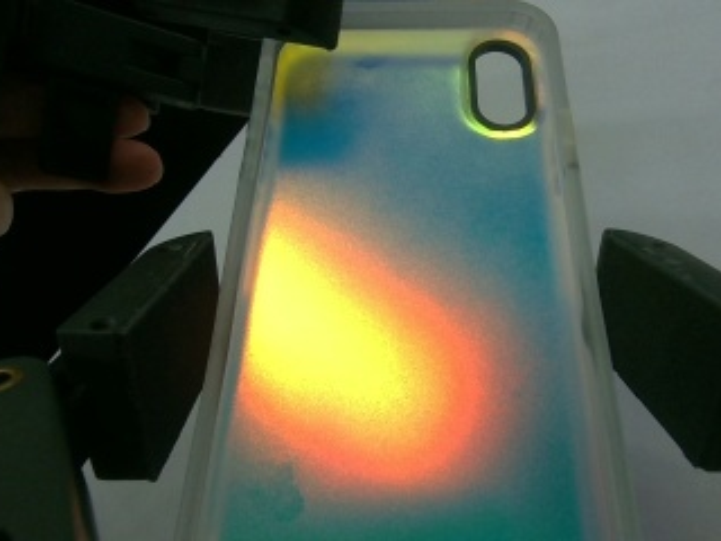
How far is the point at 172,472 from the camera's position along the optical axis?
0.746ft

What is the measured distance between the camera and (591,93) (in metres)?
0.232

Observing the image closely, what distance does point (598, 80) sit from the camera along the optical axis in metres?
0.235

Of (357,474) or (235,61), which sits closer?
(357,474)

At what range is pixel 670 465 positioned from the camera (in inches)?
4.86

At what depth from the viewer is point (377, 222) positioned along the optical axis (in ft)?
0.304

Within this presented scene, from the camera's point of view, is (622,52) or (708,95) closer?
(708,95)

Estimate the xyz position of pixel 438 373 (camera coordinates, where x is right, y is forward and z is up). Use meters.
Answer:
(0.013, 0.081, -0.017)

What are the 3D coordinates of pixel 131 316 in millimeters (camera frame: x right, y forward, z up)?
(-31, 67, -6)

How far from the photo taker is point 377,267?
8.9cm

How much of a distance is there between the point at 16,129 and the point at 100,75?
0.098ft

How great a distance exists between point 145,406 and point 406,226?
53 millimetres

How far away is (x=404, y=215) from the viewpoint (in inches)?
3.68

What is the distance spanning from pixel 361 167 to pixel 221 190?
321 mm

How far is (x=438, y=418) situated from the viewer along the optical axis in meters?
0.078

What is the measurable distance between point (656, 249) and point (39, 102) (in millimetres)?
166

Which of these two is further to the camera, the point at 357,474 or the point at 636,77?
the point at 636,77

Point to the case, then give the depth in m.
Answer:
(402,339), 0.083 m
